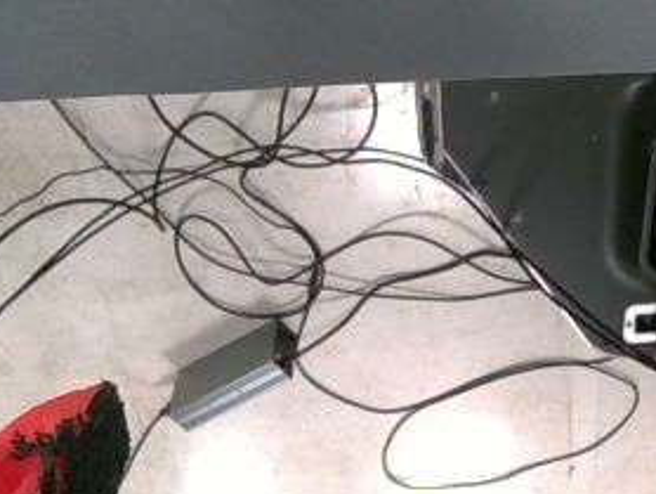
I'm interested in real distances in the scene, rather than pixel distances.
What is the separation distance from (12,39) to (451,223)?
3.578 feet

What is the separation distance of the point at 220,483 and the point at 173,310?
397 mm

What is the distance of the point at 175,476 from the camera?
165.4 cm

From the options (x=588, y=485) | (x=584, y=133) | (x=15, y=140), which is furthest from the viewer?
(x=588, y=485)

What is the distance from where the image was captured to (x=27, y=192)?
131.2 cm

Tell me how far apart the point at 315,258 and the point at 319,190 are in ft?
0.384

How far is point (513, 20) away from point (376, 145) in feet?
3.289

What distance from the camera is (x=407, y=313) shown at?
141.1 cm

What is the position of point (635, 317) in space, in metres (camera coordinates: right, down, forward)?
(0.343, 0.079, 0.996)

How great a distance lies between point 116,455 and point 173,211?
1.233m

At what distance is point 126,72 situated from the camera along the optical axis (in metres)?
0.254

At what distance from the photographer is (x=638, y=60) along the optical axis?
24.3cm

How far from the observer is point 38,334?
4.808 ft

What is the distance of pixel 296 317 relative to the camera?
1423 mm

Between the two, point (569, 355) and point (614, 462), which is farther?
point (614, 462)

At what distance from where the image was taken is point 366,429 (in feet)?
5.124

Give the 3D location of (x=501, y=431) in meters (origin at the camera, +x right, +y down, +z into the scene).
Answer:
(0.296, 0.313, 1.553)

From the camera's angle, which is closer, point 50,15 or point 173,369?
point 50,15

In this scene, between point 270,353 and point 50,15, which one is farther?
point 270,353

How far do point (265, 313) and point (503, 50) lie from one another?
119.5cm

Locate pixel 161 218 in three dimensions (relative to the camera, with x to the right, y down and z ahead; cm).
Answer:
(-23.0, -4.1, 132.4)

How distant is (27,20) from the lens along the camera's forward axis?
246 mm

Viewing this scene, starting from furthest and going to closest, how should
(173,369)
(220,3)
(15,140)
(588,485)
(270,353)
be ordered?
(588,485), (173,369), (270,353), (15,140), (220,3)
